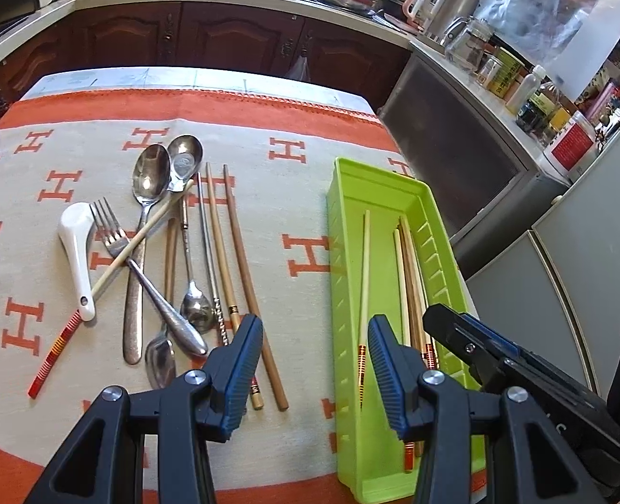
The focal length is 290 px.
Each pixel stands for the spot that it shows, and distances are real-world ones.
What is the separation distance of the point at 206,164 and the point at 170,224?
9.0cm

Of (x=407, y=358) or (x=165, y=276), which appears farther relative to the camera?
(x=165, y=276)

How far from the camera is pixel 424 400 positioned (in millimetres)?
72

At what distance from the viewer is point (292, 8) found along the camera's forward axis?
622 millimetres

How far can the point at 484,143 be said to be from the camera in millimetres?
576

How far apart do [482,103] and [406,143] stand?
32.7 cm

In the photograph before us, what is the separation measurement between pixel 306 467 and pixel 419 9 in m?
1.38

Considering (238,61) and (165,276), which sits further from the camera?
(238,61)

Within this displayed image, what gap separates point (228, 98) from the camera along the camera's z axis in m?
0.38

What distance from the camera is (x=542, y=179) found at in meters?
0.45

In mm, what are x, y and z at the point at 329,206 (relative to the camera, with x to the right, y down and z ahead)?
(20, -47, 298)

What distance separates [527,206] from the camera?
519 millimetres

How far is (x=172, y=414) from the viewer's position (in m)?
0.06

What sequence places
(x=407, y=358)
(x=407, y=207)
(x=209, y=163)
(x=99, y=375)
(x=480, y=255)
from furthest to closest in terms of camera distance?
(x=480, y=255), (x=407, y=207), (x=209, y=163), (x=99, y=375), (x=407, y=358)

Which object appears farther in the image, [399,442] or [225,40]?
[225,40]

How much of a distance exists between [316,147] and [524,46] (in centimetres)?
96.9

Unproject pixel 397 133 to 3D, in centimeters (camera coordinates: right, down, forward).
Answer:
(29.0, -39.4, 88.8)

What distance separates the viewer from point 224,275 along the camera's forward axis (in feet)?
0.74

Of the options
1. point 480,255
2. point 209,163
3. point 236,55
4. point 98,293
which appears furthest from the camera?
point 236,55

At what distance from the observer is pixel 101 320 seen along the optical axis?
17.5cm

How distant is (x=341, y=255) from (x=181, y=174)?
0.590ft

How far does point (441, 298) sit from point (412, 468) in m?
0.16

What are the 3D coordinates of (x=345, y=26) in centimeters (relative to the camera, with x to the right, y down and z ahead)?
(10.5, -69.4, 70.2)
